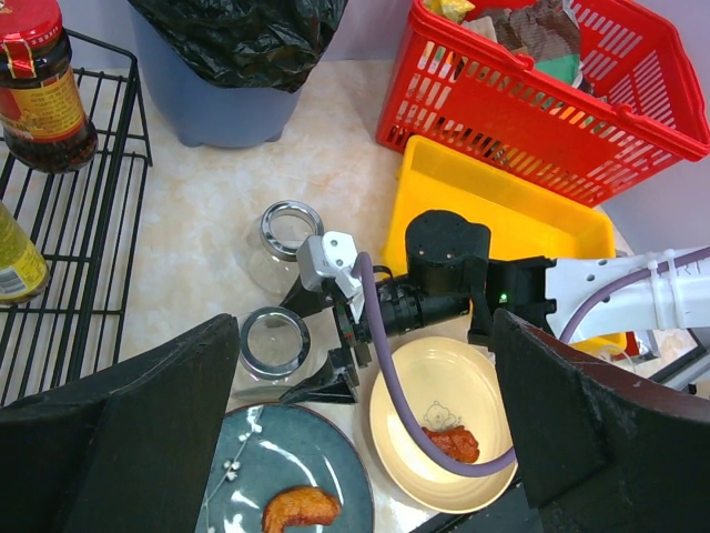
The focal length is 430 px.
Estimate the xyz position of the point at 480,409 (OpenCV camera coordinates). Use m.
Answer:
(0.154, 0.181, 0.552)

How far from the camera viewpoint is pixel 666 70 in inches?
27.05

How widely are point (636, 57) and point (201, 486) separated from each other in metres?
0.930

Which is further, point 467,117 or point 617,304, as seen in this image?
point 467,117

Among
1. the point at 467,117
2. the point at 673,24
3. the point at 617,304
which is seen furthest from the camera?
the point at 673,24

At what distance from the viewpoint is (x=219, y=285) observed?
1.714 feet

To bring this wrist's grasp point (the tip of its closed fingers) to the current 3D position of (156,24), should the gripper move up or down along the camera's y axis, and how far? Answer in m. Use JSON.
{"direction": "up", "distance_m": 0.243}

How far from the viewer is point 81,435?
6.8 cm

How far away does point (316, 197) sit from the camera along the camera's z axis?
627mm

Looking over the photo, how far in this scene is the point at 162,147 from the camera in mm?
582

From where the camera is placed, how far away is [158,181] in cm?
55.8

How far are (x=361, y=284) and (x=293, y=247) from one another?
147 millimetres

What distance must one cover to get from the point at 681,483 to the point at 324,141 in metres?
0.669

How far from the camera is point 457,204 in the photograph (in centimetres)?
70.5

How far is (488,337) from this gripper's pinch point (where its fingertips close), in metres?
0.264

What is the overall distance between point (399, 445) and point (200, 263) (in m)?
0.320

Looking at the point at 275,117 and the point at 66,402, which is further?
the point at 275,117

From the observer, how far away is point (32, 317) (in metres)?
0.439

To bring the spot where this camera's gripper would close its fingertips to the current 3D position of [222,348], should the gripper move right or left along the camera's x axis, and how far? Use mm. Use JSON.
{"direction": "left", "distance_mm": 43}

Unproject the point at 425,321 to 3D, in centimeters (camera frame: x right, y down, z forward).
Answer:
(6.0, 5.0, 40.5)

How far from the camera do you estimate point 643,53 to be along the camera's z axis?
29.25 inches

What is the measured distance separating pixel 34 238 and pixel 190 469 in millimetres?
481

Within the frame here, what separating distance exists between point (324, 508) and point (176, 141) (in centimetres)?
49.5

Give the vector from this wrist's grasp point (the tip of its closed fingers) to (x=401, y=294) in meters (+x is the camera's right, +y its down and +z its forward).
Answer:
(0.036, 0.006, 0.247)

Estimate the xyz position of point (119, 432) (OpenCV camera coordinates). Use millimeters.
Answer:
(-44, 30, 78)

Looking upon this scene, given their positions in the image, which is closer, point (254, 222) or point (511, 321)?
point (511, 321)

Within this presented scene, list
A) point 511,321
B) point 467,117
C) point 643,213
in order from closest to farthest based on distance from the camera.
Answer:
point 511,321 < point 467,117 < point 643,213
